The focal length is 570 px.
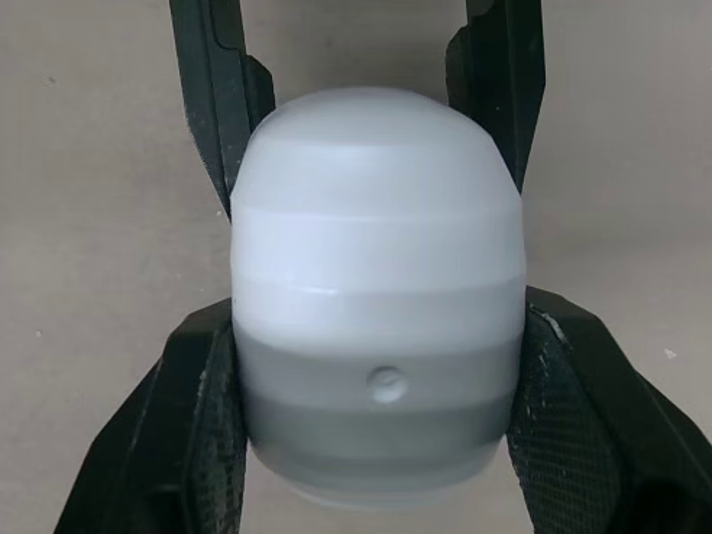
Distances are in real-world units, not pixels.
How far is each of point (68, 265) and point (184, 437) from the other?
134mm

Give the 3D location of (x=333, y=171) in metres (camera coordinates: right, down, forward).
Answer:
(-0.003, -0.013, 0.074)

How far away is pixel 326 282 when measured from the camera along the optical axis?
0.234 ft

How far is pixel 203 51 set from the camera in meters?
0.106

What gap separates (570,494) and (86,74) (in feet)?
0.551

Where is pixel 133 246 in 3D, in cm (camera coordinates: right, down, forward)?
(-7.0, -0.6, 17.4)

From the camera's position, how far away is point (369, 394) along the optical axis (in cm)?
7.4

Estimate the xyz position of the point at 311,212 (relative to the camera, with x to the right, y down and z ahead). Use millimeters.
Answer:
(-6, -7, 73)

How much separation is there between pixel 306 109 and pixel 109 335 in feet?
0.417

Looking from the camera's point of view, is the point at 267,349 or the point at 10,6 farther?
the point at 10,6

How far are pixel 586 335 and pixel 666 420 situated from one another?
1.4 centimetres

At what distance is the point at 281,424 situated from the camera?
0.256 feet

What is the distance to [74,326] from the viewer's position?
17.7cm

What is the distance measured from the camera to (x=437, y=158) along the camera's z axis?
76 mm

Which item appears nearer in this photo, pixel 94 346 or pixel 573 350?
pixel 573 350

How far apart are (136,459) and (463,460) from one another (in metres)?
0.043

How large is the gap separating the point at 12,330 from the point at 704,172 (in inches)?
8.70

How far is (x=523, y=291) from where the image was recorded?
8.2cm

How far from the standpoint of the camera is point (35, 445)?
0.182 meters

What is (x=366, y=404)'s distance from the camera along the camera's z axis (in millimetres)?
74

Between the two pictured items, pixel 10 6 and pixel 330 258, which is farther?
pixel 10 6
